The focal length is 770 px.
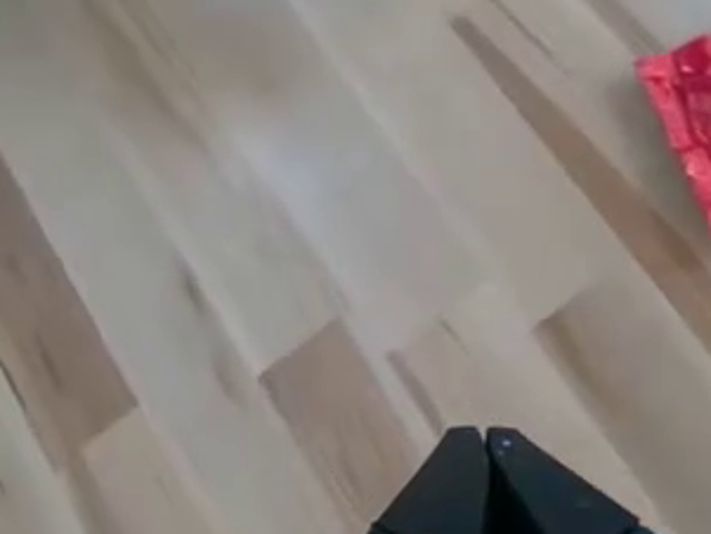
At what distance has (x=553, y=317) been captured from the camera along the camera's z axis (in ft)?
0.85

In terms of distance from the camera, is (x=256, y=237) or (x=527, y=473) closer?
(x=527, y=473)

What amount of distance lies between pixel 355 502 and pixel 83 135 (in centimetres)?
18.8

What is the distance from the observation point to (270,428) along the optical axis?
27.8 cm

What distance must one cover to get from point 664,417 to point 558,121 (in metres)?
0.11

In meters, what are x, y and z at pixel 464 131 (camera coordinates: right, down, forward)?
(0.040, -0.049, 0.284)

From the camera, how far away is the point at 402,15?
0.30m

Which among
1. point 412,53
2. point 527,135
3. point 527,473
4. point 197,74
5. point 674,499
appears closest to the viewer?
point 527,473

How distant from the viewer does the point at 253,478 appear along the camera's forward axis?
0.902 ft

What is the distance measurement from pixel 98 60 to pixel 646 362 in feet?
0.83

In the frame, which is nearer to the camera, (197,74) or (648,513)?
(648,513)

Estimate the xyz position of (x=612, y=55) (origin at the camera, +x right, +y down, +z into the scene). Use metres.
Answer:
(0.093, -0.075, 0.274)

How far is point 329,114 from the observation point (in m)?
0.30

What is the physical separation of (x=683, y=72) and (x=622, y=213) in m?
0.05

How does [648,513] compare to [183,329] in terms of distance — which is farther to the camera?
[183,329]

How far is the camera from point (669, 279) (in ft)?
0.82

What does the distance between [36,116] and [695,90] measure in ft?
0.86

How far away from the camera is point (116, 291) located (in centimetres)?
30.9

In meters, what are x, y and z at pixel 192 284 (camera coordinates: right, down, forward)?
(-0.062, 0.007, 0.300)

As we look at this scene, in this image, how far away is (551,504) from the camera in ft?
0.25

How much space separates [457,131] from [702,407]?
13.0cm

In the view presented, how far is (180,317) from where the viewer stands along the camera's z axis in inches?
11.75

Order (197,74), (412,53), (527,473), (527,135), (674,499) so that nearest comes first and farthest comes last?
1. (527,473)
2. (674,499)
3. (527,135)
4. (412,53)
5. (197,74)
